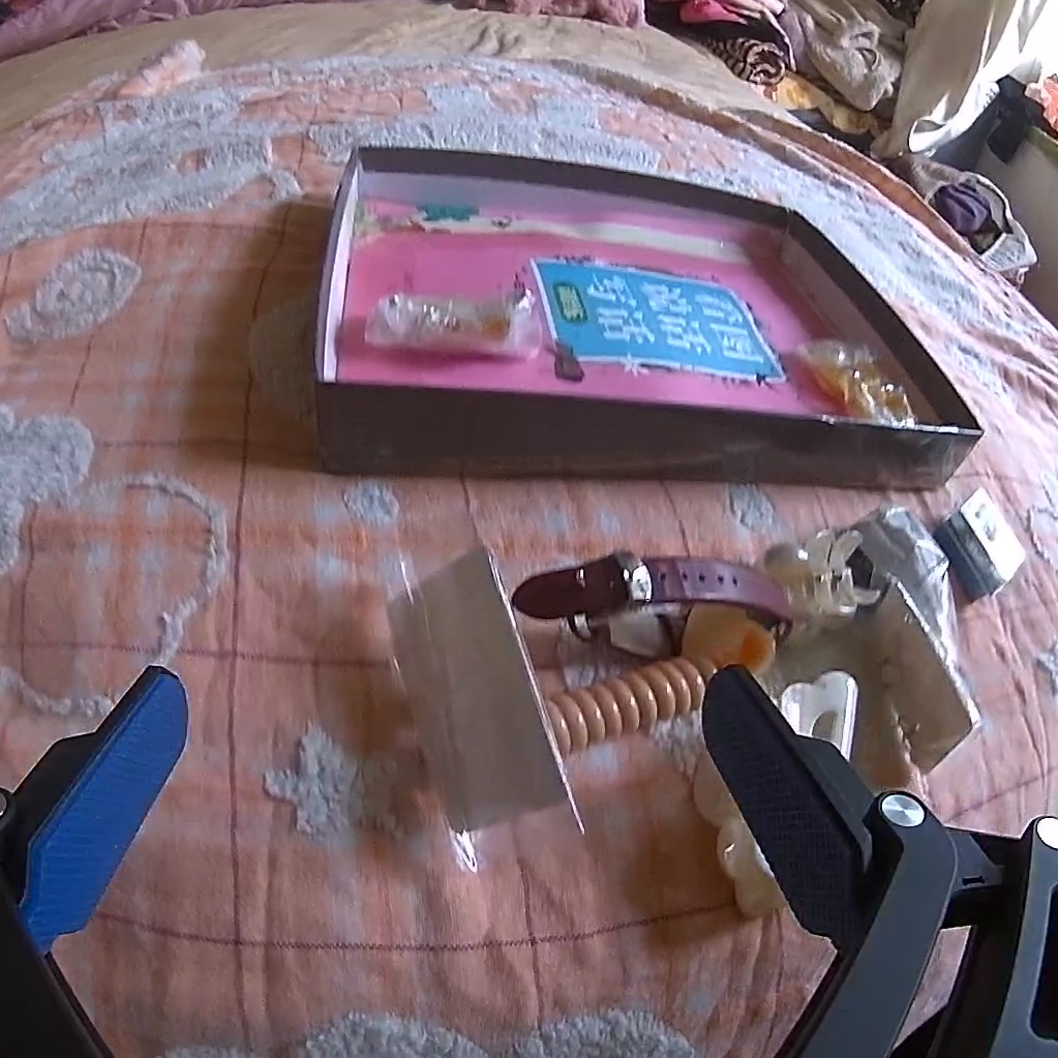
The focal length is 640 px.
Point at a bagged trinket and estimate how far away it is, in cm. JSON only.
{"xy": [448, 324], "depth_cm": 25.0}
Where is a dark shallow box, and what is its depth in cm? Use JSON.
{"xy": [650, 453], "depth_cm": 21.8}
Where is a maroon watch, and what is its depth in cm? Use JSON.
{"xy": [650, 587], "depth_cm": 15.7}
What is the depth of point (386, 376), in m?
0.25
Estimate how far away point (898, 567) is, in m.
0.20
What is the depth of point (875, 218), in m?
0.51
